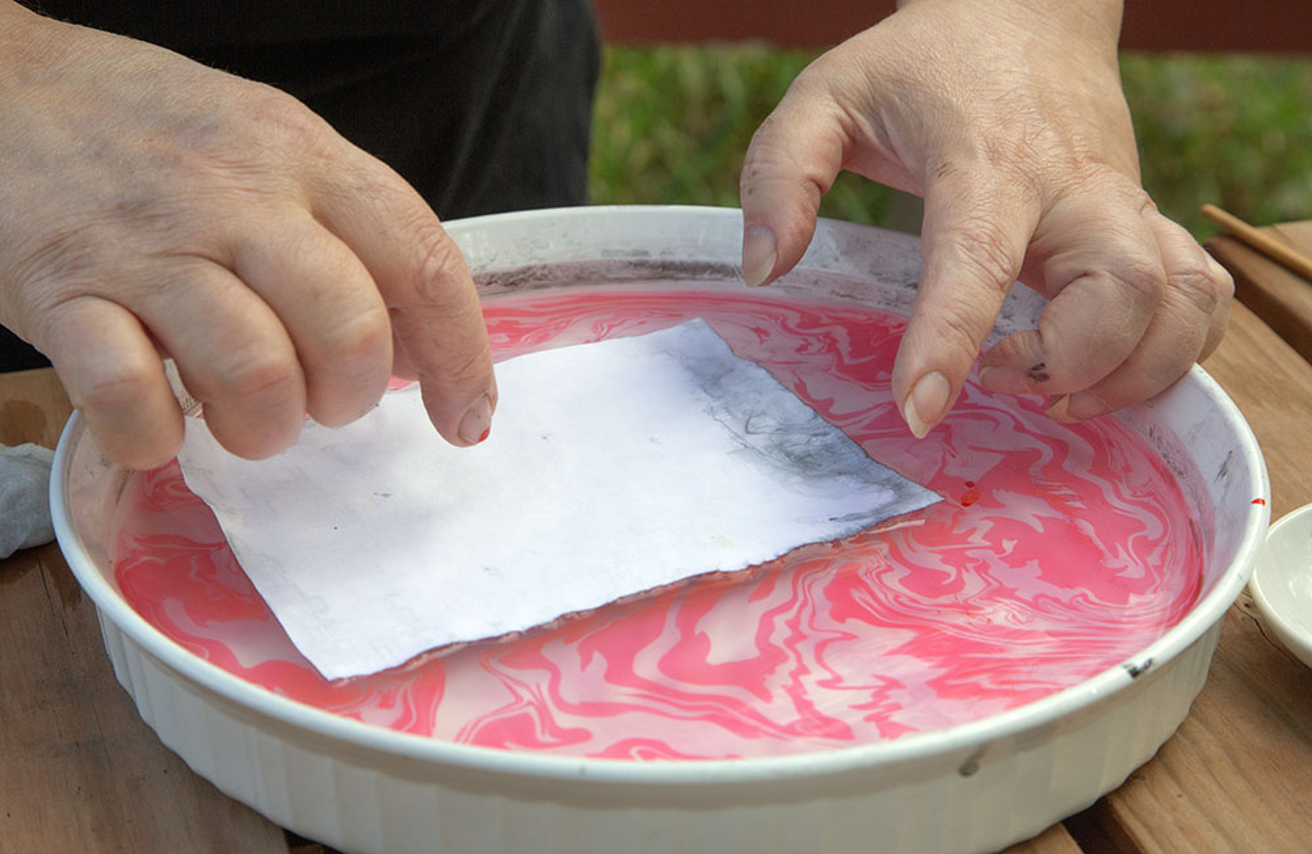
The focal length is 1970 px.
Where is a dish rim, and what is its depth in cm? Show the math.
Position in the image: (675, 766)
Edge pixels: (142, 647), (1226, 610)
Size in the image = √((1226 - 142)² + (647 - 610)²) = 1085 px
True size ≈ 21.9 cm
Distance from the camera = focal length × true size / size in the image = 1970 × 21.9 / 1085 = 39.8 cm
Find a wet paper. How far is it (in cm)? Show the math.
Position in the image: (535, 499)
Edge pixels: (236, 551), (929, 493)
Size in the image = √((929 - 236)² + (551 - 493)²) = 695 px
True size ≈ 17.5 cm
Distance from the camera = focal length × true size / size in the image = 1970 × 17.5 / 695 = 49.6 cm
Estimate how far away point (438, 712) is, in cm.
43.7
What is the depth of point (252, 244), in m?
0.44
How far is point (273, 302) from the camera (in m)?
0.44
